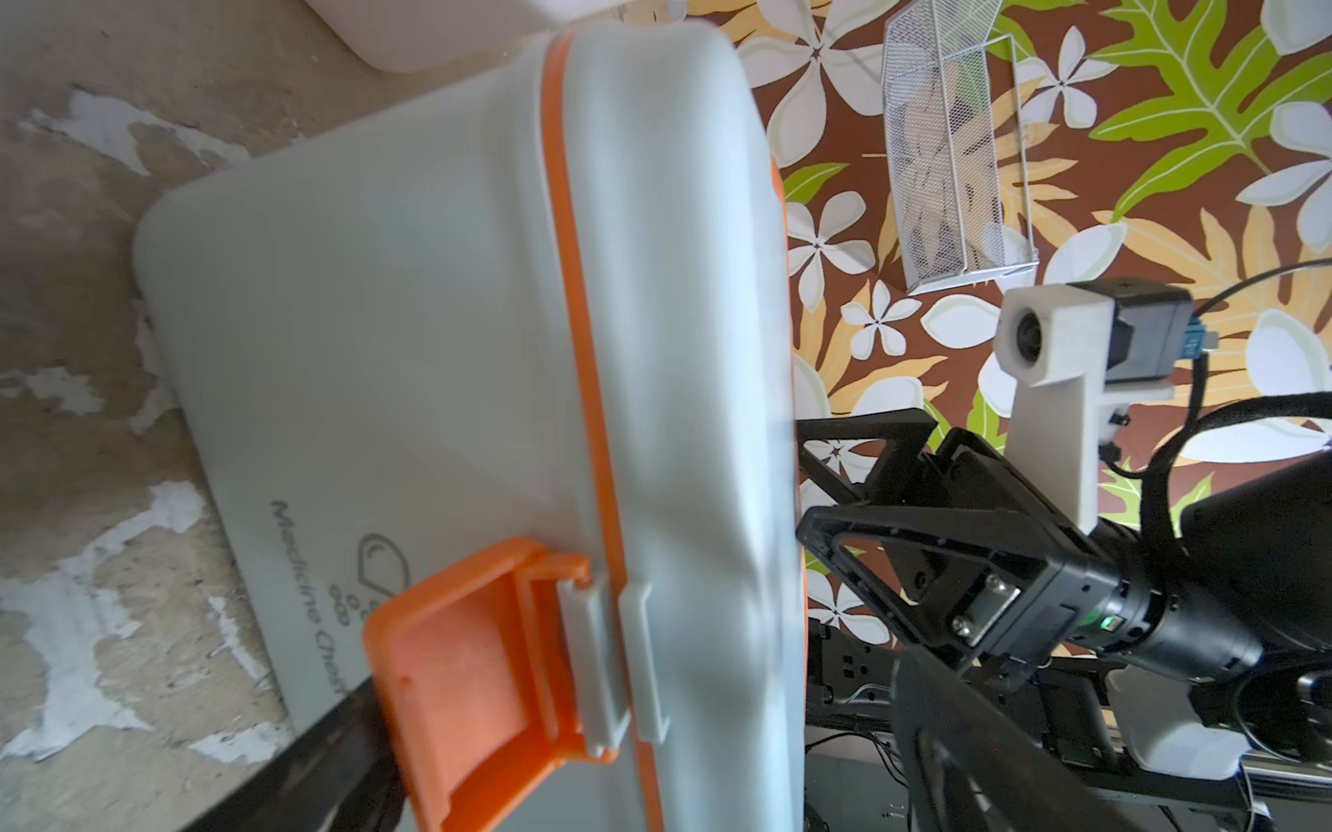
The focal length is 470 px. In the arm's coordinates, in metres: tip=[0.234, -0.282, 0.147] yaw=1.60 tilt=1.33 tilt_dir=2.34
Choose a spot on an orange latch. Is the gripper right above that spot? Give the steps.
Orange latch: pixel (482, 671)
Where the gripper would land: (315, 642)
Error right in the image ≈ -0.024 m, ignoring height (the point only appears right of the landing spot because of the viewpoint)
Error up in the image ≈ 0.005 m, ignoring height (the point only appears below the landing spot because of the viewpoint)
Image right, in the arm's axes = (cos(yaw), sin(yaw)) = (cos(1.60), sin(1.60)) = (-0.029, 1.000)
Image up, in the arm's axes = (-sin(yaw), cos(yaw)) = (-1.000, -0.029)
Move = error right × image right + error up × image up = -0.024 × (-0.029, 1.000) + 0.005 × (-1.000, -0.029) = (-0.004, -0.024) m
Goal = tip + move = (0.234, -0.282) + (-0.004, -0.024) = (0.230, -0.306) m
Length of the move = √((-0.004)² + (-0.024)²) = 0.024 m
Lined up (within 0.02 m)? 0.024 ≥ 0.02, so no
